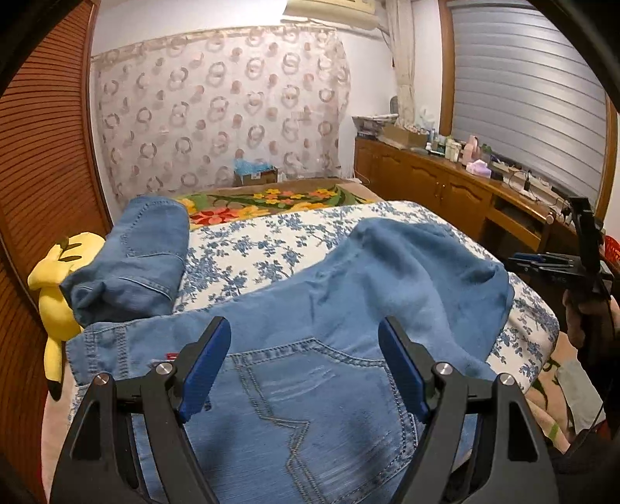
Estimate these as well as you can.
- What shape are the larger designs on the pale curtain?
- Rings
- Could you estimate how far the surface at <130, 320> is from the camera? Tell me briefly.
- About 0.224 metres.
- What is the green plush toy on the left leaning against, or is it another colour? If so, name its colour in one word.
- Yellow
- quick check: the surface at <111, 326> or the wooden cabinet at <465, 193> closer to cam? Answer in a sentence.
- The surface at <111, 326> sits closer.
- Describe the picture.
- A gripper with two blue-padded fingers is in front of blue denim clothing spread on a flower-patterned bed, with a yellow plush toy on the left and a wooden desk along the right wall.
